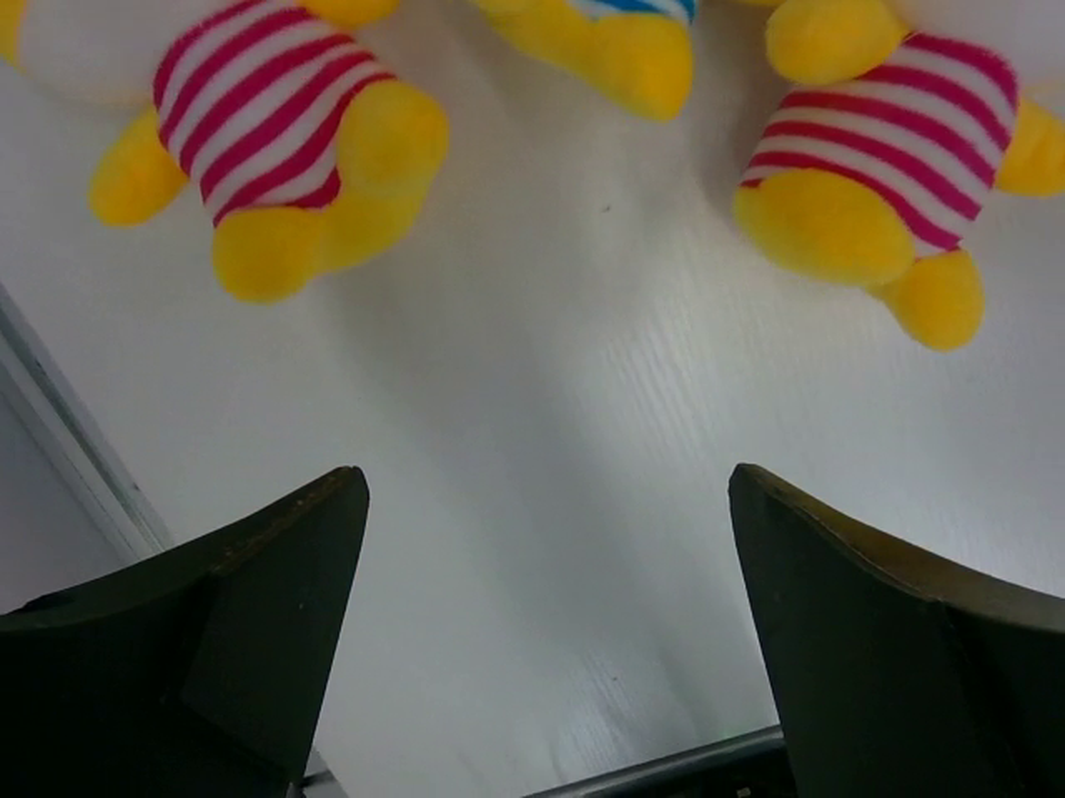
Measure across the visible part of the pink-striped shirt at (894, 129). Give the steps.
Actual span ≈ 7.1 cm
Edges: (795, 90), (998, 170)
Apparent span = √((998 − 795)² + (170 − 90)²) = 218 px
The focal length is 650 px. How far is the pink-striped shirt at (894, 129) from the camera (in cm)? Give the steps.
Depth = focal length × actual span / apparent span = 650 × 7.1 / 218 = 21.2 cm
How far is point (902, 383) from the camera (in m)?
0.296
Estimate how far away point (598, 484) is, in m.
0.318
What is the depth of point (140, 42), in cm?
20.3
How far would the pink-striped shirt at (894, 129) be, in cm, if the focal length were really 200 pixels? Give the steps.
Depth = focal length × actual span / apparent span = 200 × 7.1 / 218 = 6.5 cm
